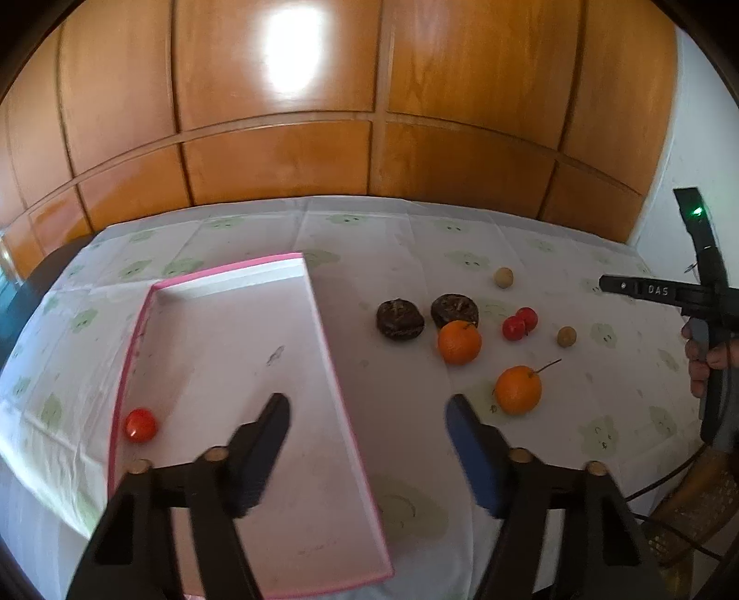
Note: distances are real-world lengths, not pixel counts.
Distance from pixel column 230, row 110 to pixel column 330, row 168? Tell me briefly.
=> Just about 22.8 centimeters.
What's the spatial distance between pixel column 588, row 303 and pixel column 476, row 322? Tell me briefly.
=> Best guess: 23.8 centimeters.
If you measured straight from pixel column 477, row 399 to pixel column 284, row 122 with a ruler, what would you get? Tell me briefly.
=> About 51.2 centimeters apart.
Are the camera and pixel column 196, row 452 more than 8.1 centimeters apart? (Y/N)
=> Y.
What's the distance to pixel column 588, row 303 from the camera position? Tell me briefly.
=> The camera is 33.5 centimeters from pixel column 588, row 303.
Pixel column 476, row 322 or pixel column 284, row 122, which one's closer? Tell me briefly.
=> Pixel column 476, row 322 is the nearer one.
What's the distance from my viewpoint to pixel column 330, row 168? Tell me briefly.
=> It's roughly 46.5 centimeters from the lens.
